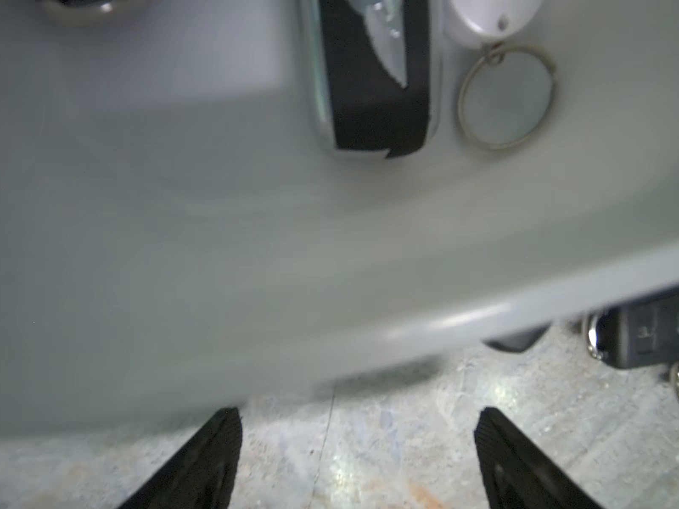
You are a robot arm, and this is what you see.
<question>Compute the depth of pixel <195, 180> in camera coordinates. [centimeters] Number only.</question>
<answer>8.7</answer>
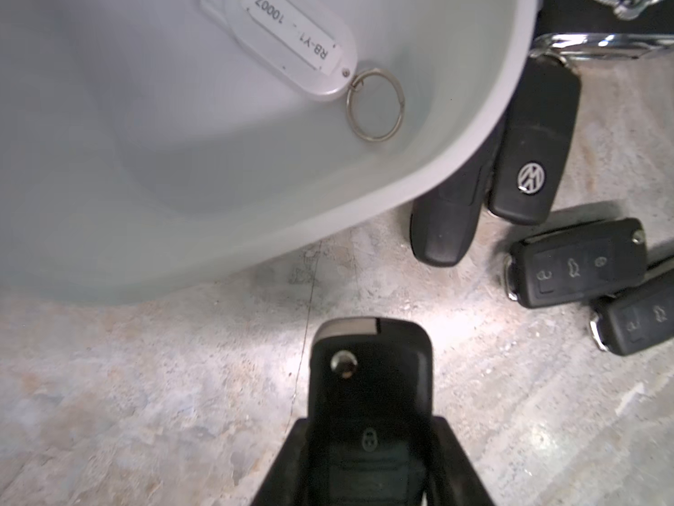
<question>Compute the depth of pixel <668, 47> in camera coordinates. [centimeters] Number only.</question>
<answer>11.8</answer>
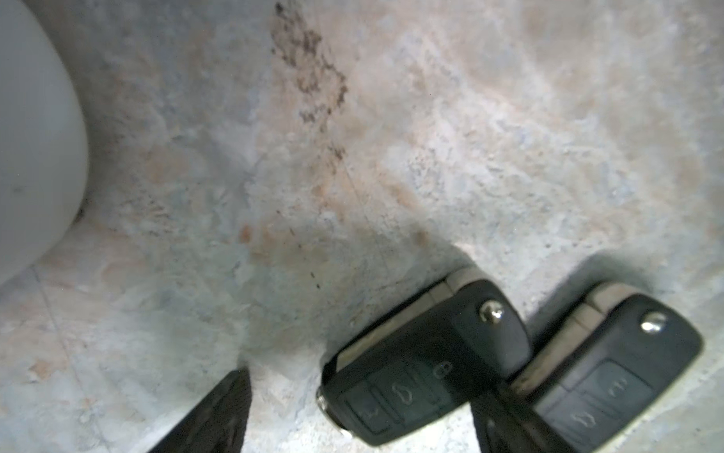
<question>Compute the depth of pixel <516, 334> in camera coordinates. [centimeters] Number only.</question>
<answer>8.0</answer>
